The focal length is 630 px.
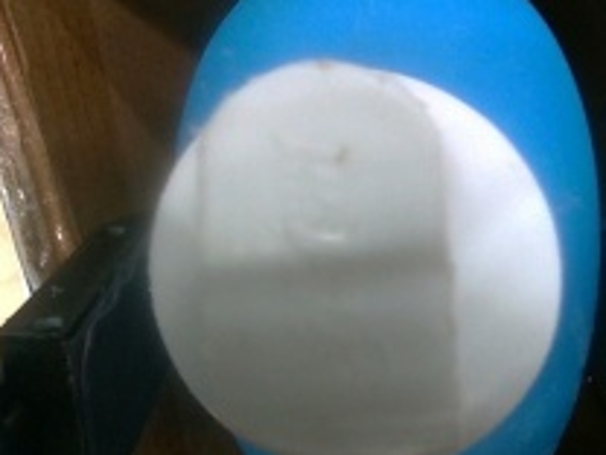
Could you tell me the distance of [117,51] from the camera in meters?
0.115

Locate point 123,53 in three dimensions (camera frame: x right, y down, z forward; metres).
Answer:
(-0.033, -0.032, 0.117)

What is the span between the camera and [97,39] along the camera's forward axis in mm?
109

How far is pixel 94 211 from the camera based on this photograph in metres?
0.097

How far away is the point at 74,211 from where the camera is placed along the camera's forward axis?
0.091 meters

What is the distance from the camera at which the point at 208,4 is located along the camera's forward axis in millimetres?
152

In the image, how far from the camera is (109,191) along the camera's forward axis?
105 mm

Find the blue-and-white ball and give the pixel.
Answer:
[374, 269]

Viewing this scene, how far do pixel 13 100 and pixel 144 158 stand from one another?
3.4 centimetres

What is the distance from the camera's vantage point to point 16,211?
87 millimetres

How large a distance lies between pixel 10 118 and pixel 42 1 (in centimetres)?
2.1

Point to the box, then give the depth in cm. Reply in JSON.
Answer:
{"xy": [59, 80], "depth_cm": 9.6}

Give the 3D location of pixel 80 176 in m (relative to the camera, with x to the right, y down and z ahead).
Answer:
(-0.034, -0.008, 0.097)

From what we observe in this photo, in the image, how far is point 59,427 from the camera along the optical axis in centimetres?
6.7
